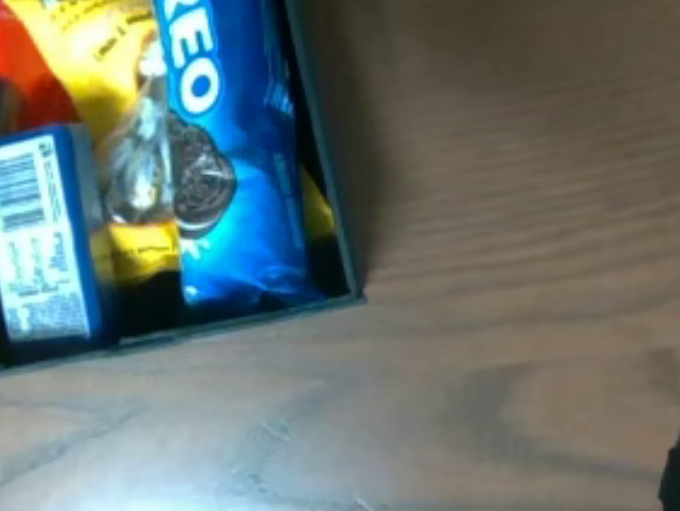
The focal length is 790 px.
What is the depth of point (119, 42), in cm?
29.2
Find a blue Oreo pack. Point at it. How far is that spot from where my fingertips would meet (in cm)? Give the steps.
Where the fingertips would meet: at (276, 483), depth ≈ 9.5 cm
Blue Oreo pack: at (228, 81), depth ≈ 24.7 cm
Forward = object depth − fingertip depth = 24.7 − 9.5 = 15.2 cm
Right of the fingertips ≈ -1.5 cm
Down from the fingertips ≈ -7.1 cm
Distance = √(forward² + right² + down²) = √(15.2² + (-1.5)² + (-7.1)²) = 16.8 cm
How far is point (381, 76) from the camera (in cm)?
32.9
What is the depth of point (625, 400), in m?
0.31
